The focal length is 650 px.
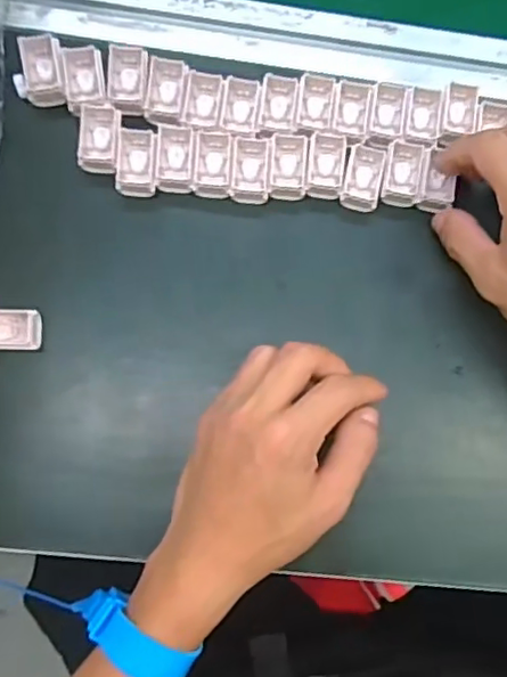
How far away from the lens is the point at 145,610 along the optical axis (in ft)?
1.032

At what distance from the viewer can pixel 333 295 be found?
38.3 cm

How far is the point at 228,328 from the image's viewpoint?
378 mm

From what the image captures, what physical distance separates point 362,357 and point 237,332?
75 mm

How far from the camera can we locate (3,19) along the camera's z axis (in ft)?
1.351

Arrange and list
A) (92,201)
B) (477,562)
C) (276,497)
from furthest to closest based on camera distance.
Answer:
(92,201)
(477,562)
(276,497)

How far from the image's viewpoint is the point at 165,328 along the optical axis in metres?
0.379

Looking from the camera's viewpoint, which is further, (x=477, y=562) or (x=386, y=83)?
(x=386, y=83)

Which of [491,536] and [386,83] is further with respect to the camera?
[386,83]

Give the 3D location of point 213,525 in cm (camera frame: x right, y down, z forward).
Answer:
(-1.9, 9.2, 31.2)

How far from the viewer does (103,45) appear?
1.294ft

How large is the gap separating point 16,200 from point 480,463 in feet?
1.003

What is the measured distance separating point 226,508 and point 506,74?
1.047 ft

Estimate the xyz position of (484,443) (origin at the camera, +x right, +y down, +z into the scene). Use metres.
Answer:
(0.138, 0.063, 0.370)

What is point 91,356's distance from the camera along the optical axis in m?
0.378

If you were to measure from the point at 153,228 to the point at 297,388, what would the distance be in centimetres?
13.3

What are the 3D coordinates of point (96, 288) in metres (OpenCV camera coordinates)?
(-0.088, -0.027, 0.382)

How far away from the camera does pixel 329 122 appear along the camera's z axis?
15.59 inches

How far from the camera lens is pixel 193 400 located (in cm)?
37.5

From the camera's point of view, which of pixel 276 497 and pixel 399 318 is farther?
pixel 399 318

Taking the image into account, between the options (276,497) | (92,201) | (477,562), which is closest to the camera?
(276,497)

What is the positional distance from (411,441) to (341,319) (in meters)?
0.083

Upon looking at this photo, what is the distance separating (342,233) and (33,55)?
20.3 cm
